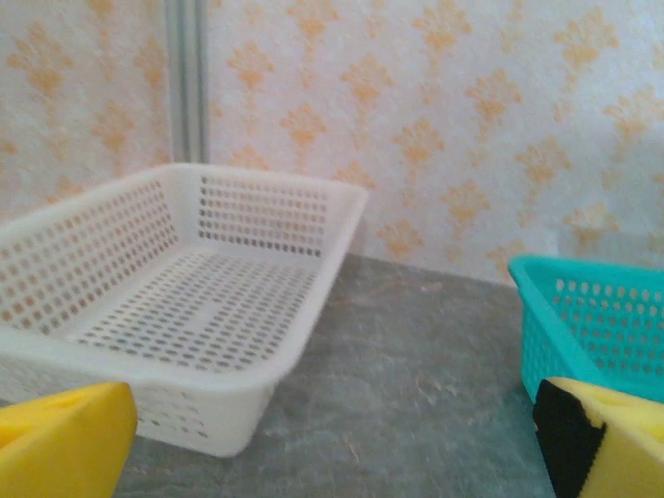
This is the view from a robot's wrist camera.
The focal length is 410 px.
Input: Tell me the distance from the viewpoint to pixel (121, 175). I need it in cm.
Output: 45
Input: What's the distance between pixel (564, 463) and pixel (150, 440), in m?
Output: 0.27
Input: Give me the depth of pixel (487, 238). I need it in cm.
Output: 51
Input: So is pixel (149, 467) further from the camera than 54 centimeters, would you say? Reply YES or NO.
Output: NO
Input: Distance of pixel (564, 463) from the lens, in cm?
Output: 8
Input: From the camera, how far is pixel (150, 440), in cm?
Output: 27
